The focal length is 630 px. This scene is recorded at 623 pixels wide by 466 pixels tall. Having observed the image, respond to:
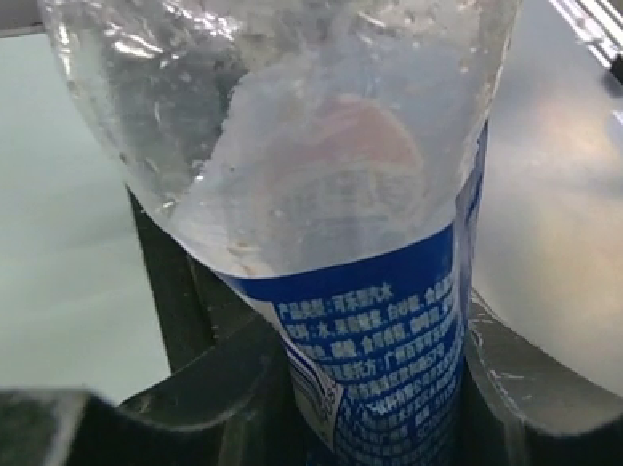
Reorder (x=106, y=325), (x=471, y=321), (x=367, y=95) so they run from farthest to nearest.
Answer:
(x=106, y=325) > (x=471, y=321) > (x=367, y=95)

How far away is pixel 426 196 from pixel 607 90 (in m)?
0.697

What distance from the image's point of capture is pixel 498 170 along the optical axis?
0.591m

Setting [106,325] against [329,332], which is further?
[106,325]

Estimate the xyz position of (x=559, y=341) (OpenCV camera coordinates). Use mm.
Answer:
(200, 88, 488)

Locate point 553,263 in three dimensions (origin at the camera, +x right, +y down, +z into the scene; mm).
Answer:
(213, 27, 531)

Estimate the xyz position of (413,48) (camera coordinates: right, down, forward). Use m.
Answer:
(0.012, -0.022, 0.073)

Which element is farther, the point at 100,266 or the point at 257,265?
the point at 100,266

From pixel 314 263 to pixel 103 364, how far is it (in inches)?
16.76

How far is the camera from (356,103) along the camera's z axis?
0.236 feet

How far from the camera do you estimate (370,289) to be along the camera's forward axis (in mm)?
77

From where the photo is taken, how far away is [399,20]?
0.074 metres

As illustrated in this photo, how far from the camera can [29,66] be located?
63.2 centimetres

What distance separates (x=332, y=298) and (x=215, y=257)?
15 millimetres

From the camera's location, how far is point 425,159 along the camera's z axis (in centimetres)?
7.5

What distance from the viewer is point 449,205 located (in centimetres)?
7.8

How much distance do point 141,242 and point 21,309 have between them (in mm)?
97

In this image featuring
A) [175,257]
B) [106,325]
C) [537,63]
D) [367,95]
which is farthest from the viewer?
[537,63]

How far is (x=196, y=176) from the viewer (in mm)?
77

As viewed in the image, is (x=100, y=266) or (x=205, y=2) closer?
(x=205, y=2)

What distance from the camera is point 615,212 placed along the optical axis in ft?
1.873

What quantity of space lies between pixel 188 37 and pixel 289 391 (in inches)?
2.03
